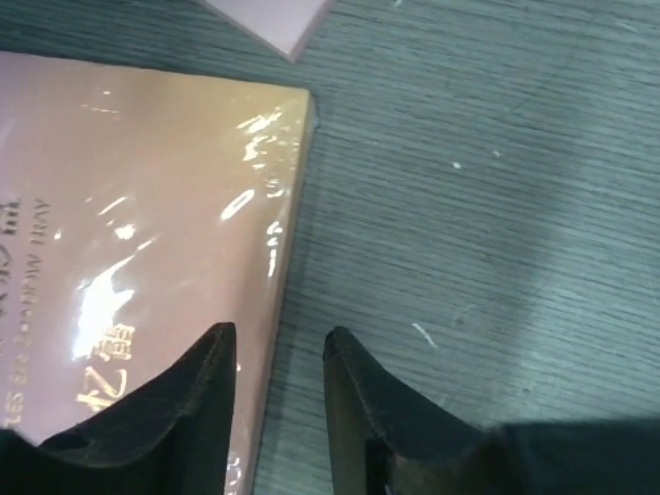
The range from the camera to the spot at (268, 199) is 169 mm.
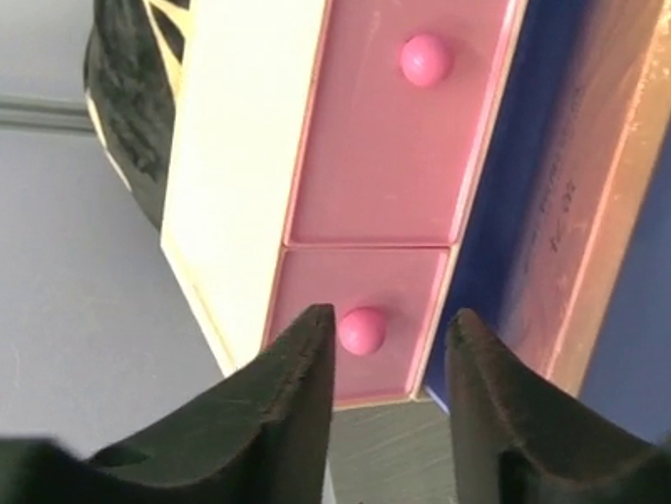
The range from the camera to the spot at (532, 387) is 96 mm.
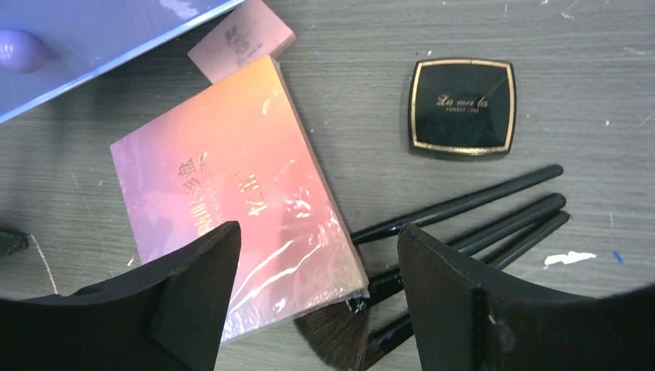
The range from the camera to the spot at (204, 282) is 105 mm.
